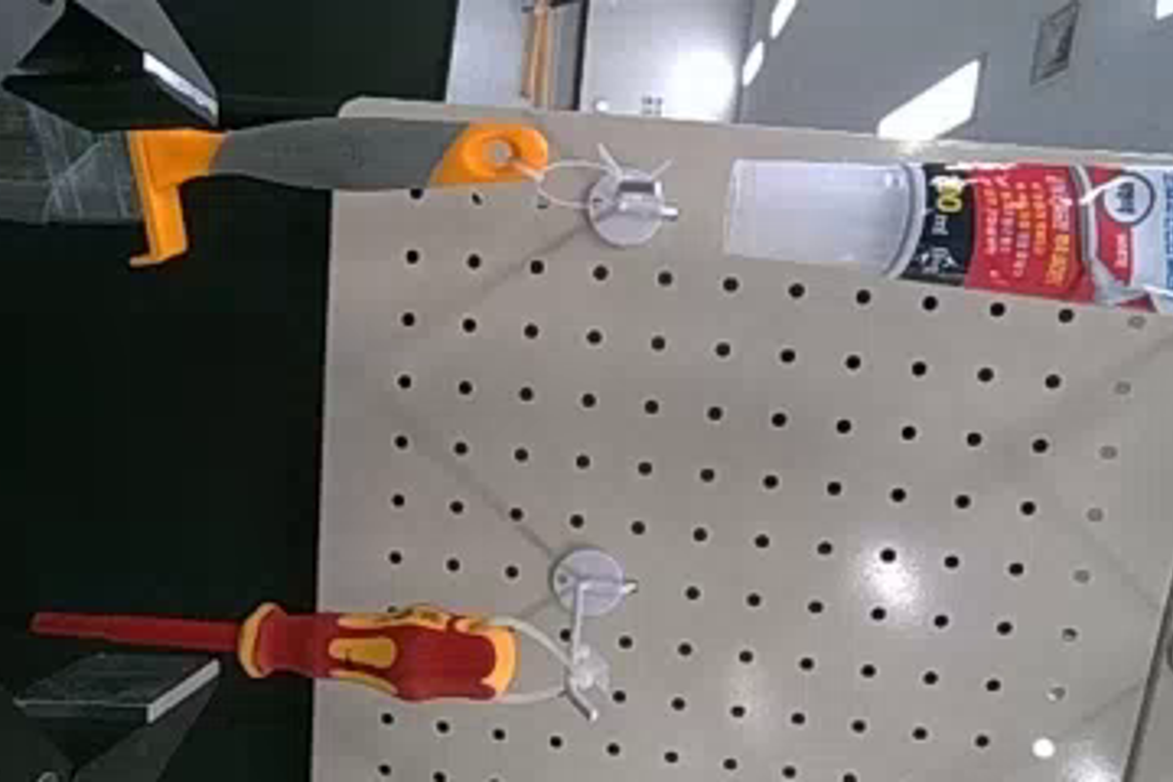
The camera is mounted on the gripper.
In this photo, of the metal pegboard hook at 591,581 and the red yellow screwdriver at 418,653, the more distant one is the metal pegboard hook.
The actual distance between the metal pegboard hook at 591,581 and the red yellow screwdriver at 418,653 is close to 11.1 centimeters.
